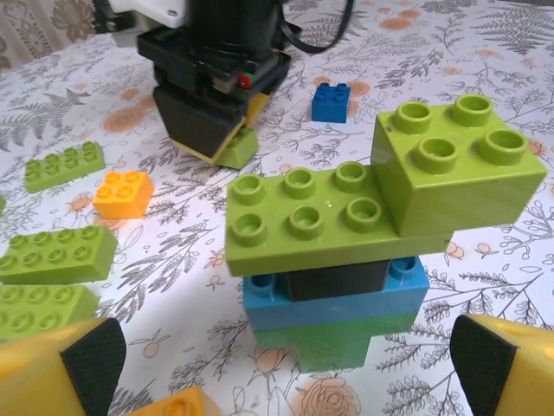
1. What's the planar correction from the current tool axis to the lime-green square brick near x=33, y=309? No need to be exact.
left 14 cm, down 6 cm
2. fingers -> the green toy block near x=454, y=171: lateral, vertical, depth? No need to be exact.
right 4 cm, up 5 cm, forward 1 cm
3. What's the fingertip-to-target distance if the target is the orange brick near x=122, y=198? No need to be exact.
19 cm
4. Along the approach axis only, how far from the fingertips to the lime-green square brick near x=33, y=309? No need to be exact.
7 cm
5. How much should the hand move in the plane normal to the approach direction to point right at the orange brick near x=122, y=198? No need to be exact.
left 12 cm, down 3 cm
